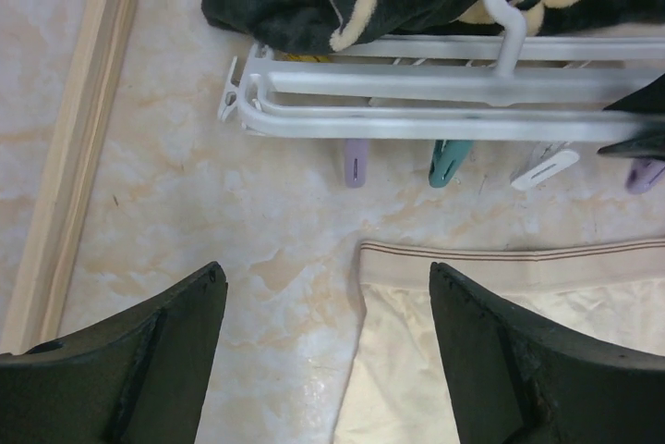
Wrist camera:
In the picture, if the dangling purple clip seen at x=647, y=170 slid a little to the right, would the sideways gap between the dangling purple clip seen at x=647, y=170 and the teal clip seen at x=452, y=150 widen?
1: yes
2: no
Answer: 1
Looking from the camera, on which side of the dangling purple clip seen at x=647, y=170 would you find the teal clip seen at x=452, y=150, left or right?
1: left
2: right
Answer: 1
